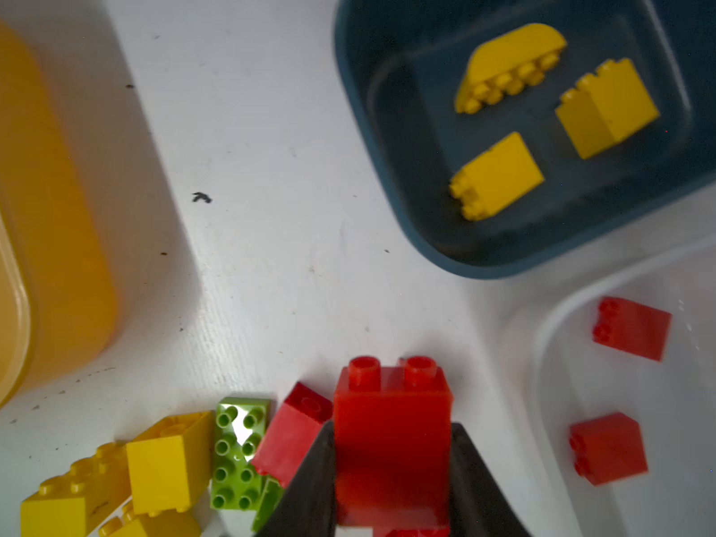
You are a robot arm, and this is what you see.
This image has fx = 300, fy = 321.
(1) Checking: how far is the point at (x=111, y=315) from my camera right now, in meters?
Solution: Approximately 0.211 meters.
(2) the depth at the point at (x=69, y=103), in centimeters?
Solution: Approximately 22.1 centimeters.
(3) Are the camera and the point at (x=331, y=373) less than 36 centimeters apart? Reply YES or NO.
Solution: YES.
